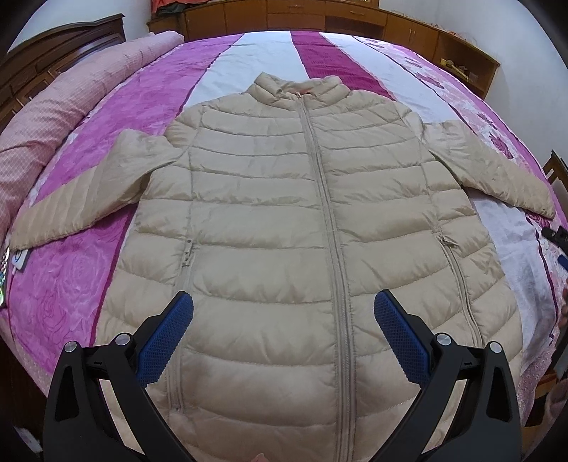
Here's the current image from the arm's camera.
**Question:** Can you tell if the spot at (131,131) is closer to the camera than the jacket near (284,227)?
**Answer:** No

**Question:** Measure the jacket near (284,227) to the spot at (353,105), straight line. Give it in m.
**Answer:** 0.271 m

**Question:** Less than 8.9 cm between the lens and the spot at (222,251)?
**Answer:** No

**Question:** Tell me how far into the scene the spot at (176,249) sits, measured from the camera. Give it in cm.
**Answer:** 19.0 cm

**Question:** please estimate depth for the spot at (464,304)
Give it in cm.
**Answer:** 14.8 cm

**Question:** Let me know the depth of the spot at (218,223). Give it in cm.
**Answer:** 20.3 cm

